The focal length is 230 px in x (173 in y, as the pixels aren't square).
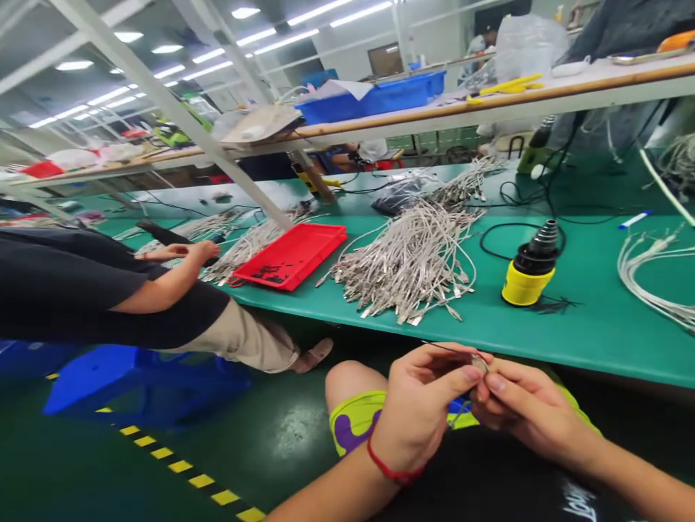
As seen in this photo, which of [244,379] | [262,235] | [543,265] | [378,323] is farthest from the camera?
[244,379]

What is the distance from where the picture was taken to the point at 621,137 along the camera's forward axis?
68.3 cm

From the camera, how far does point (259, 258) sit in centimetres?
93.3

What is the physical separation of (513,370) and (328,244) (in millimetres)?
735

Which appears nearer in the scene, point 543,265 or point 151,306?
point 543,265

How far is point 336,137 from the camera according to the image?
0.561 m

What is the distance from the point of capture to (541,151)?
758 millimetres

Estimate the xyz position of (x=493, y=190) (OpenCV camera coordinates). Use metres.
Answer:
(0.618, -0.401, 0.854)

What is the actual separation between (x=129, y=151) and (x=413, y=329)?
164.0 centimetres

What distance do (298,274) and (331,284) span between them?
110mm

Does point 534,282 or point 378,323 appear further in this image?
point 378,323

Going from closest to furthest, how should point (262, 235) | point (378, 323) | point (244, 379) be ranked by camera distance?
point (378, 323), point (262, 235), point (244, 379)

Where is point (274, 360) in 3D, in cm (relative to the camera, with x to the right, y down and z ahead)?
(-28.1, 53.5, 102.0)

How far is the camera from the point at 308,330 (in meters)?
1.293

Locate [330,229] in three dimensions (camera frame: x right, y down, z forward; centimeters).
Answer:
(-5.3, -15.2, 86.8)

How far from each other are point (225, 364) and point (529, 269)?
1584 millimetres

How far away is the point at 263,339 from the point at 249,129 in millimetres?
890

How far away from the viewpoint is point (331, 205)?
3.926 ft

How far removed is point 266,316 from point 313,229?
51.8 cm

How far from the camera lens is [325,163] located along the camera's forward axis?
2575mm

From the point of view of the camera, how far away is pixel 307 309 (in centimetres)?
69.1

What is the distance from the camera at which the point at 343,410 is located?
19.99 inches
